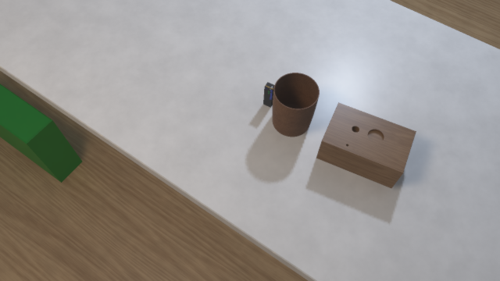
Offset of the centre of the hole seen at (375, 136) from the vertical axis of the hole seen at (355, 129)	1.6 inches
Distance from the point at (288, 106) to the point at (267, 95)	2.3 inches
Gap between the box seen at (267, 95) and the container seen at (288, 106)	0.4 inches
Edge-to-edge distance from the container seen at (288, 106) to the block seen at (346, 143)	1.4 inches
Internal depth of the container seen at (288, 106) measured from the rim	4.0 inches
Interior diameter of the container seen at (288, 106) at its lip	3.3 inches
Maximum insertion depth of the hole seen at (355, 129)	0.6 inches
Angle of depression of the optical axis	60 deg
